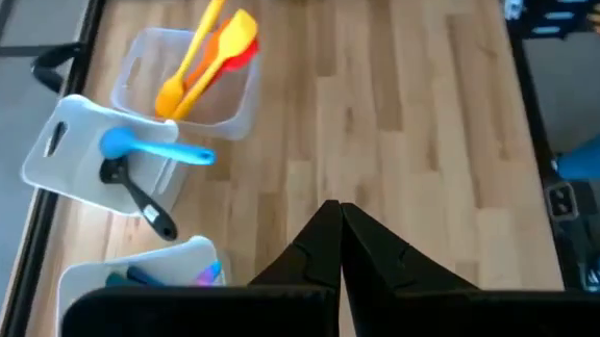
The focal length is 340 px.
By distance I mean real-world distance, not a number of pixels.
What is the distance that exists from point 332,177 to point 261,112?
15.6 cm

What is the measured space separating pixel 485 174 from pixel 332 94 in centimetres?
25.8

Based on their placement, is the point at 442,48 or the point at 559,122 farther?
the point at 559,122

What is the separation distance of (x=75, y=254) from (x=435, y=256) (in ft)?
1.700

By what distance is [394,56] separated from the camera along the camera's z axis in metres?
0.550

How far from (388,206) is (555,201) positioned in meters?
0.216

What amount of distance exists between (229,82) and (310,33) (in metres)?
0.164

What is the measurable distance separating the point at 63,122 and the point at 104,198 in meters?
0.130

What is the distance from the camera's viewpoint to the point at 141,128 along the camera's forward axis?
0.507 m

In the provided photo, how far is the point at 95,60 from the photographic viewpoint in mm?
606

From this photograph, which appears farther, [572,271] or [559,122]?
[559,122]

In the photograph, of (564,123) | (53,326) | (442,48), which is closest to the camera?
(53,326)

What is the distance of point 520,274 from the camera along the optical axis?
43.3 cm

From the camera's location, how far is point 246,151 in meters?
0.526

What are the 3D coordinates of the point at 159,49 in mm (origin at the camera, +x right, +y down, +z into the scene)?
(-249, -212, 599)

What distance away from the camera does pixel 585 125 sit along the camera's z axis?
1343mm

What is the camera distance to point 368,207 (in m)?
0.480

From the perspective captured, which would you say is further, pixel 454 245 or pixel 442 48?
pixel 442 48

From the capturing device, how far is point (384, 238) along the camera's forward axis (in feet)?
0.256

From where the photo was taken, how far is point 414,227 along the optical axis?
0.465 metres

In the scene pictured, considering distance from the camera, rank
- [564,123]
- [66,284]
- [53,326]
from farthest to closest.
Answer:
1. [564,123]
2. [53,326]
3. [66,284]

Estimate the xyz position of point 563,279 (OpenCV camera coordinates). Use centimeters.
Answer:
(34.1, 14.4, 42.6)

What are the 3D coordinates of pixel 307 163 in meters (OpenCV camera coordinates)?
(0.012, -0.007, 0.509)
